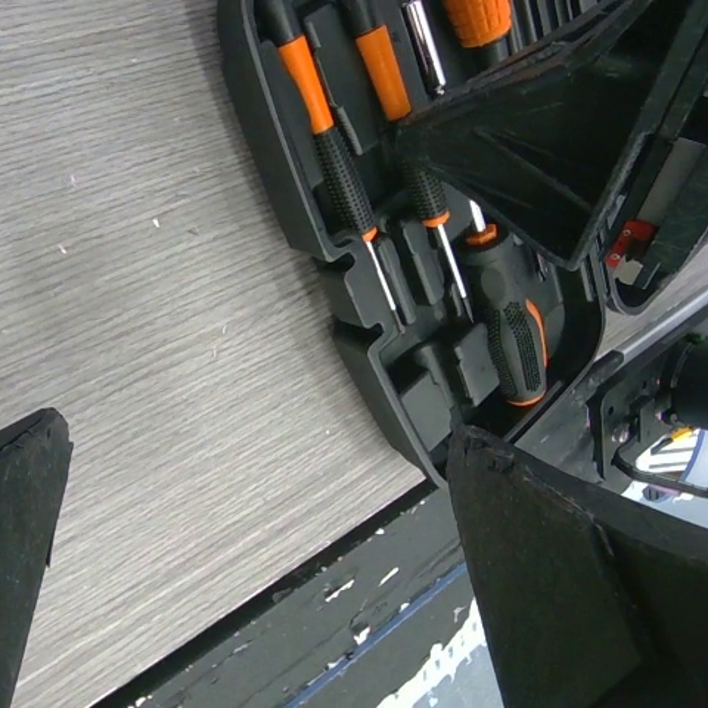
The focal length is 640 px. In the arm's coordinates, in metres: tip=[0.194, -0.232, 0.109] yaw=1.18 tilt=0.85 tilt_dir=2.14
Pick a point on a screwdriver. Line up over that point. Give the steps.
Screwdriver: at (314, 99)
Going straight down, the gripper lands at: (110, 359)
Offset right in the image ≈ 0.069 m
Offset up in the image ≈ 0.091 m
Image right, in the arm's axes = (cos(yaw), sin(yaw)) = (cos(1.18), sin(1.18)) = (0.381, 0.925)
Image up, in the arm's axes = (-sin(yaw), cos(yaw)) = (-0.925, 0.381)
Move = offset right × image right + offset up × image up = 0.069 × (0.381, 0.925) + 0.091 × (-0.925, 0.381) = (-0.058, 0.098) m
Target = tip + move = (0.194, -0.232) + (-0.058, 0.098) = (0.136, -0.134) m
Distance to move = √((-0.058)² + 0.098²) = 0.114 m
Lined up before moving (within 0.02 m)? 0.114 ≥ 0.02, so no
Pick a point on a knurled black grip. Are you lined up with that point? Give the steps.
Knurled black grip: at (350, 199)
Going straight down, the gripper lands at: (110, 359)
Offset right in the image ≈ 0.086 m
Offset up in the image ≈ 0.057 m
Image right, in the arm's axes = (cos(yaw), sin(yaw)) = (cos(1.18), sin(1.18)) = (0.381, 0.925)
Image up, in the arm's axes = (-sin(yaw), cos(yaw)) = (-0.925, 0.381)
Move = offset right × image right + offset up × image up = 0.086 × (0.381, 0.925) + 0.057 × (-0.925, 0.381) = (-0.020, 0.101) m
Target = tip + move = (0.194, -0.232) + (-0.020, 0.101) = (0.174, -0.131) m
Distance to move = √((-0.020)² + 0.101²) = 0.103 m
Lined up (within 0.02 m)? 0.103 ≥ 0.02, so no
